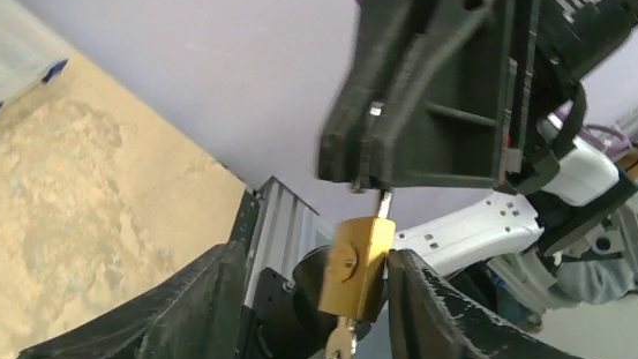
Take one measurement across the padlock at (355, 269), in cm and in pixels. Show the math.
Actual size ≈ 3.1 cm
Edge pixels: (346, 318), (366, 217)
Size in pixels = sqrt((366 - 346)^2 + (318 - 217)^2) = 103 px
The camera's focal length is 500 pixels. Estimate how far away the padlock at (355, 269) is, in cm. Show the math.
Depth = focal length * actual size / size in pixels = 500 * 3.1 / 103 = 15.0 cm
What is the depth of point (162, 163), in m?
0.596
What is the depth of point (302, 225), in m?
0.742
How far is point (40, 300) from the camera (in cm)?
37.6
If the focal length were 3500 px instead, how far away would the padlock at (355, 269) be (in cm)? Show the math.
Depth = focal length * actual size / size in pixels = 3500 * 3.1 / 103 = 105.3 cm
